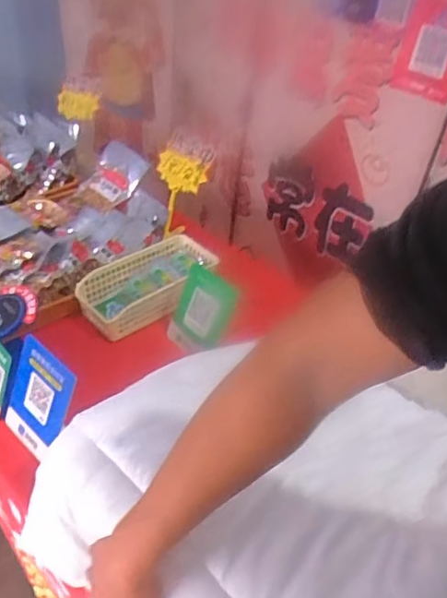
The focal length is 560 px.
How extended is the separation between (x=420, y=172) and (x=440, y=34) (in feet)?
0.81

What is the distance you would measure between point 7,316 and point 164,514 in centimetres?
50.9

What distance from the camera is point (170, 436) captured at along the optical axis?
68.0cm

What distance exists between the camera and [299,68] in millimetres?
1339

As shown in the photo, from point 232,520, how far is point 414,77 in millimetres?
925

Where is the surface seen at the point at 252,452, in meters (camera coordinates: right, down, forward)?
(0.026, 0.134, 0.480)

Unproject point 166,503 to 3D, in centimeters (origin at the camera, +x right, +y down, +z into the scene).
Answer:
(-5.0, 18.0, 47.7)

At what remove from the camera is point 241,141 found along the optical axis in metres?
1.57

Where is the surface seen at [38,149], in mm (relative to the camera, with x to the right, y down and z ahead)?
(-460, -369, 1396)

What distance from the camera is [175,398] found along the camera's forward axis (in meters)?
0.72

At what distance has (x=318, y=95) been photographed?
1.34 metres

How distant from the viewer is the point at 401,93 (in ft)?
3.79

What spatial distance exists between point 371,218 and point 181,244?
429mm

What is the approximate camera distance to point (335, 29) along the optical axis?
125.4 centimetres

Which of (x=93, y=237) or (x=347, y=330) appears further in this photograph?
(x=93, y=237)

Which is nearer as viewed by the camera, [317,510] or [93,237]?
[317,510]

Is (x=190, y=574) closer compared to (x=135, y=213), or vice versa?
(x=190, y=574)

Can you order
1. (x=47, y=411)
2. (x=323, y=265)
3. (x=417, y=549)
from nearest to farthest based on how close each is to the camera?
(x=417, y=549), (x=47, y=411), (x=323, y=265)

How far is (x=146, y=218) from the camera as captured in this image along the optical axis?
4.047ft

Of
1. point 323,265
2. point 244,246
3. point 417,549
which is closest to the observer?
point 417,549

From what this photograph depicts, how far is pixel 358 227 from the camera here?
1321 millimetres

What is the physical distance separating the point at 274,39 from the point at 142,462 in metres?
1.03

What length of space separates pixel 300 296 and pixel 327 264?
0.337ft
